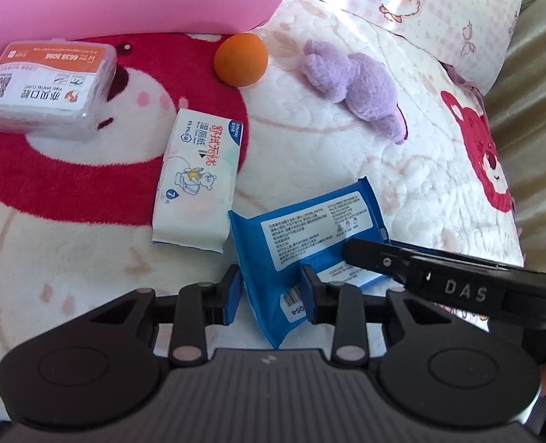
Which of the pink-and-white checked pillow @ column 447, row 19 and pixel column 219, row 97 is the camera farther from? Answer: pink-and-white checked pillow @ column 447, row 19
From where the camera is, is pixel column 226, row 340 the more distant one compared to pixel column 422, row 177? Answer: No.
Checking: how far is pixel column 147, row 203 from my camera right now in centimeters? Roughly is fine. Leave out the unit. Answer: 15
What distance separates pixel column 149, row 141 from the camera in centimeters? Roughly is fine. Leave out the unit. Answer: 16
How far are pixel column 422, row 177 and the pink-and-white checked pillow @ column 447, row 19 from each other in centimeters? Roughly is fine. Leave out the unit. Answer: 34
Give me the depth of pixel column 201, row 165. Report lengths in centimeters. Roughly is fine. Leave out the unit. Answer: 15
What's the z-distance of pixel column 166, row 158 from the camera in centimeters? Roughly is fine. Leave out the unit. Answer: 15
